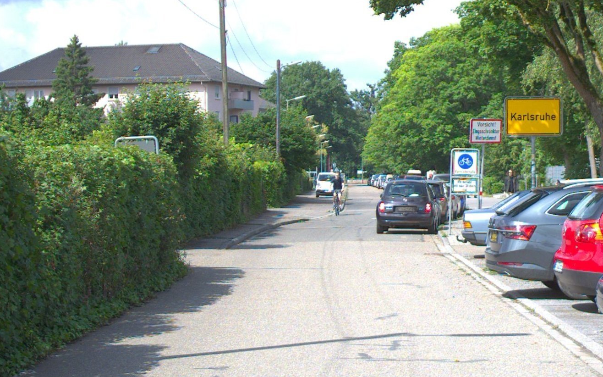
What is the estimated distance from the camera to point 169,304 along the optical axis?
19117mm

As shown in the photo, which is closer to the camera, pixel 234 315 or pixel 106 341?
pixel 106 341

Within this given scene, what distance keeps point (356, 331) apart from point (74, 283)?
3030 millimetres

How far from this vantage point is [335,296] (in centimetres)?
2092

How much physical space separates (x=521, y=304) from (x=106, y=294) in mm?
5263

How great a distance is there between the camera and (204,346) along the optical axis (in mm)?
14531

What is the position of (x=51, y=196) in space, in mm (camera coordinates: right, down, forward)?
(-2317, 77, 14641)

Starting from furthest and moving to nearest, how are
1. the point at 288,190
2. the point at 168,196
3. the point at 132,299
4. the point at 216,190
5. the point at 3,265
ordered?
1. the point at 288,190
2. the point at 216,190
3. the point at 168,196
4. the point at 132,299
5. the point at 3,265

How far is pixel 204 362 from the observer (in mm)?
13246

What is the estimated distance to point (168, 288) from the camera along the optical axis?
68.7ft

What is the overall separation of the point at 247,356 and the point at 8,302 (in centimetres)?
284

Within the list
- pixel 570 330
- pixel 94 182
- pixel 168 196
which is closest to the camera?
pixel 570 330

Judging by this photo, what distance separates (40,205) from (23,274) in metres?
0.97

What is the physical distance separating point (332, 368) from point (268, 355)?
3.42ft

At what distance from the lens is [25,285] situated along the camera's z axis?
12.0m

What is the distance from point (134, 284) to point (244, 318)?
199 centimetres

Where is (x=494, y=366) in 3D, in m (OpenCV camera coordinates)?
(1.60, 1.47, 12.97)

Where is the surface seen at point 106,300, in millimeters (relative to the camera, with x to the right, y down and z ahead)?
(-2134, 1216, 17296)

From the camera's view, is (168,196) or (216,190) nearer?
(168,196)

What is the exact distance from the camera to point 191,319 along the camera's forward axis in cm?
1714

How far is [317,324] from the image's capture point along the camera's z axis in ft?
55.1

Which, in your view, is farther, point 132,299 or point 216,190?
point 216,190

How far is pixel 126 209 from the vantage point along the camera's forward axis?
17.6m
